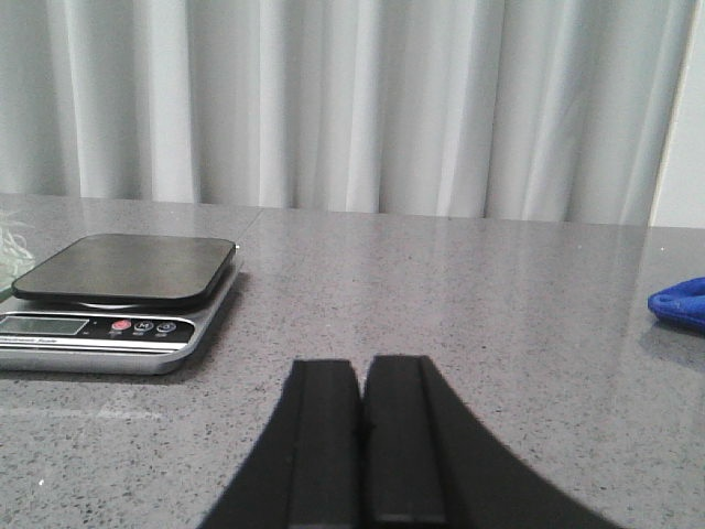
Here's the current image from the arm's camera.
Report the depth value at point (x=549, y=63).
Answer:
It's 74.7 cm away.
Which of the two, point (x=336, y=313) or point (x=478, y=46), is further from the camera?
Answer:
Point (x=478, y=46) is the farther one.
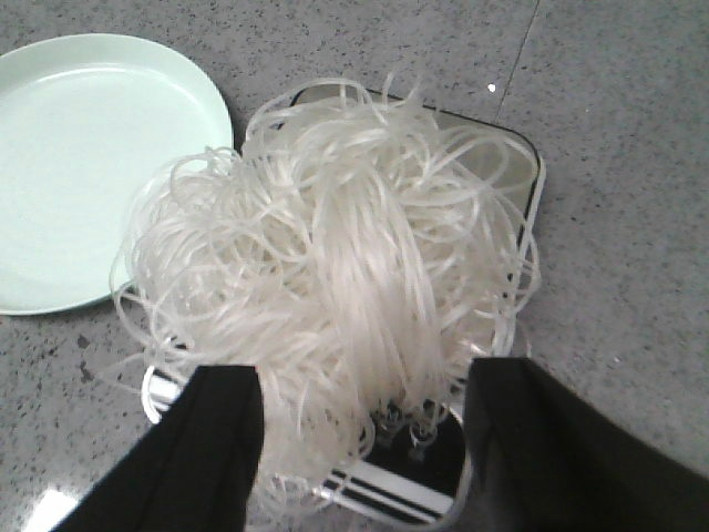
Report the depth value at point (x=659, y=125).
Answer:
It's 34.0 cm away.
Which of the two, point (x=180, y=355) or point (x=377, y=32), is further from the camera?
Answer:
Point (x=377, y=32) is the farther one.
